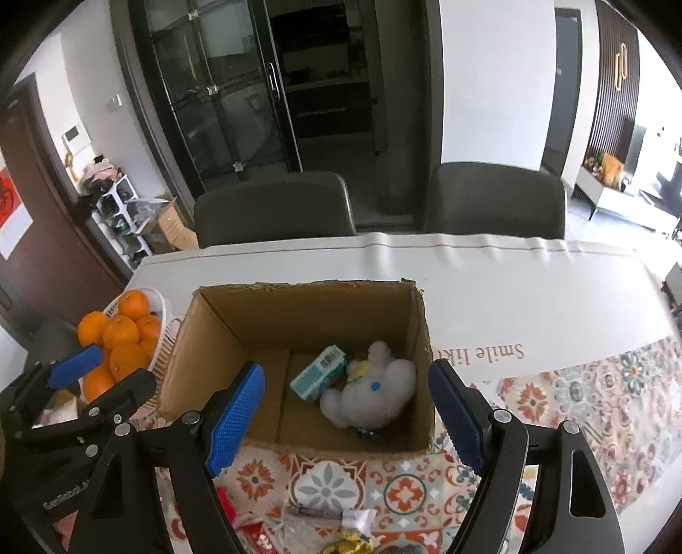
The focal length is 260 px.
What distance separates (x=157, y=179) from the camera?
1210mm

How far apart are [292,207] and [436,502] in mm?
542

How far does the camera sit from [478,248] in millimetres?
453

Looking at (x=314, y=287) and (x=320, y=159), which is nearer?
(x=314, y=287)

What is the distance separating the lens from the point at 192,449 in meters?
0.06

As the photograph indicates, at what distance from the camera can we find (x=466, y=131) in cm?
96.5

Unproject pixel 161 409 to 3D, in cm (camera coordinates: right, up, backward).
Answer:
(-16.5, -10.4, -17.6)

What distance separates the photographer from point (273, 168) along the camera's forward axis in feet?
4.36

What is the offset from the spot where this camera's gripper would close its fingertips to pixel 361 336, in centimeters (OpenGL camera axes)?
(1.8, -1.2, -16.9)

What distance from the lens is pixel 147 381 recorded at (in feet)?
0.35

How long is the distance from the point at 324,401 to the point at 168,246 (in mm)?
1642

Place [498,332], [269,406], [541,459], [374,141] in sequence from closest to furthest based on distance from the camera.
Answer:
1. [541,459]
2. [269,406]
3. [498,332]
4. [374,141]

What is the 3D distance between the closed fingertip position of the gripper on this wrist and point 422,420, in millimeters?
106

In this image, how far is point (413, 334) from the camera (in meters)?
0.24

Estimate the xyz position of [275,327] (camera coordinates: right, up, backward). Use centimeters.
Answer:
(-8.3, -4.1, -30.3)

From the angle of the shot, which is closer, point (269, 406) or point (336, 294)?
point (336, 294)

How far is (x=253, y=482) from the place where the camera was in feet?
0.84

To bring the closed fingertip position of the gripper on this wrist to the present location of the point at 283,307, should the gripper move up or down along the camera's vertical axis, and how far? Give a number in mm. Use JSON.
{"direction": "up", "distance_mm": 22}

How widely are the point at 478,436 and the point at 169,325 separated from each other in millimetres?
448

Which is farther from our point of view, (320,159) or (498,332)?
(320,159)

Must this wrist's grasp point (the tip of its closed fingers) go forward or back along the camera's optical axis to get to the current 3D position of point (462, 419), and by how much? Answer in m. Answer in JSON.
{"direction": "back", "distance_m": 0.054}

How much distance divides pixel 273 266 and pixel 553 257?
1.897 ft

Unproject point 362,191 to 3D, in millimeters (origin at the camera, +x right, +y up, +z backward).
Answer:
(132, 784, -1914)

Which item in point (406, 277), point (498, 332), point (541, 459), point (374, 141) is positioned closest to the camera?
point (541, 459)

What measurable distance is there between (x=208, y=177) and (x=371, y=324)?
157.5 centimetres

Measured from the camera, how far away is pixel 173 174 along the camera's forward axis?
1.23 m

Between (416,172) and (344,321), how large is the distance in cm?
142.8
